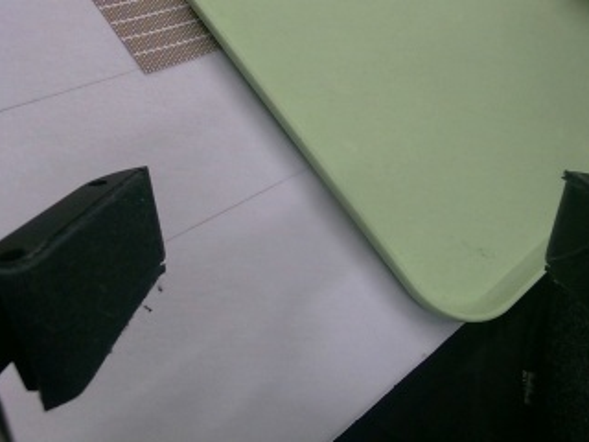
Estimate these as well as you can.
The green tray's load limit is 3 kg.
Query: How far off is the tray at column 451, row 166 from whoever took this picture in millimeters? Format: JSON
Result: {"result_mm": 220}
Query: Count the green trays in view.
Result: There is one green tray.
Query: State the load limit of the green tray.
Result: 3 kg
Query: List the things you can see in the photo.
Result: I can see a light green tray, a white surface, part of a brown woven mat with pale stripes, and two dark gripper fingers.
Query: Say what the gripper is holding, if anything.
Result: Nothing, it's empty.
